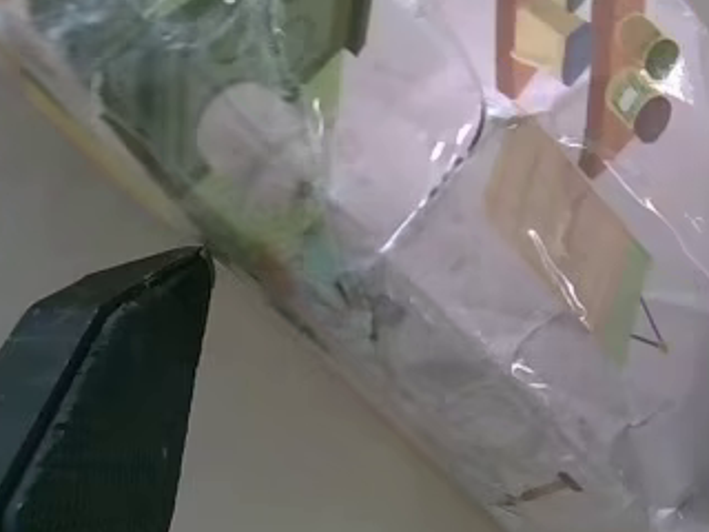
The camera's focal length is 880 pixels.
**distance camera the carton near x=468, y=125
Use cm. Answer in JSON.**
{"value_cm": 7.9}

**Is the separation between the point at x=324, y=302 and the camera under 15 cm? Answer in JSON.**
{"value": true}

**Has the point at x=289, y=138 got more than 6 cm of space between it and the camera? Answer in JSON.**
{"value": true}

**depth of the point at x=696, y=171
Use cm. Answer in JSON.**
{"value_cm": 9.2}

**What depth does the camera see the point at x=193, y=291 at (cm)? Answer in JSON.**
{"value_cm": 9.8}

